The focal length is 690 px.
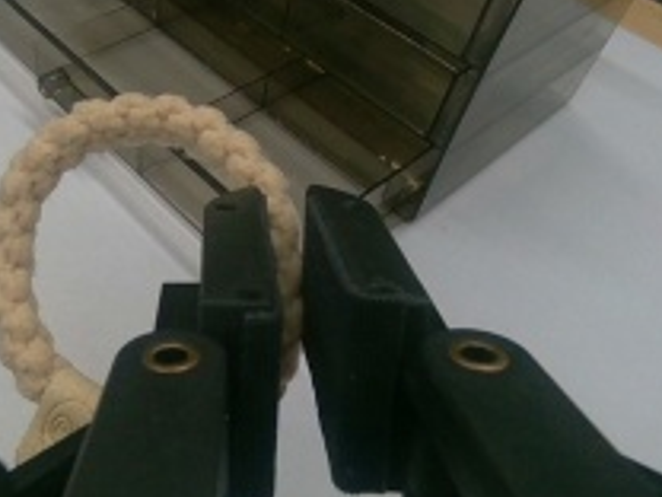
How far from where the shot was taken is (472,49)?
215 millimetres

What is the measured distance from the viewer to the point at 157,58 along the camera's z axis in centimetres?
29.4

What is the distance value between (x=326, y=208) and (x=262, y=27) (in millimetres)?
198

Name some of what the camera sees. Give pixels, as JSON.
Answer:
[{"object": "ring", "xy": [27, 234]}]

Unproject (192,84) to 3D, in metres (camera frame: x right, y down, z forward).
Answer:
(-0.059, -0.070, 0.288)

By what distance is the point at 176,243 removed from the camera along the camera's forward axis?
238 mm

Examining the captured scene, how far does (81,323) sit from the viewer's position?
8.19 inches

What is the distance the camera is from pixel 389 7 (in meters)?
0.227

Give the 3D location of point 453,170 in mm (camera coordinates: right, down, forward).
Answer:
(44, -29, 264)

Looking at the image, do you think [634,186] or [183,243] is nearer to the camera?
[183,243]

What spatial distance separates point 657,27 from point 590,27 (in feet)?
0.708

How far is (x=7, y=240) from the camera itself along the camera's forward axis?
8.6cm

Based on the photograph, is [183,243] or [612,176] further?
[612,176]

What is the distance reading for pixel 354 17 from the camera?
0.778 feet

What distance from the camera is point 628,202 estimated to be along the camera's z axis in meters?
0.311

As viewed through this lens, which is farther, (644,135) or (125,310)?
(644,135)

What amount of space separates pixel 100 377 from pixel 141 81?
13.8cm

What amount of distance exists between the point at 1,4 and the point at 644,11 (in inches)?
15.79
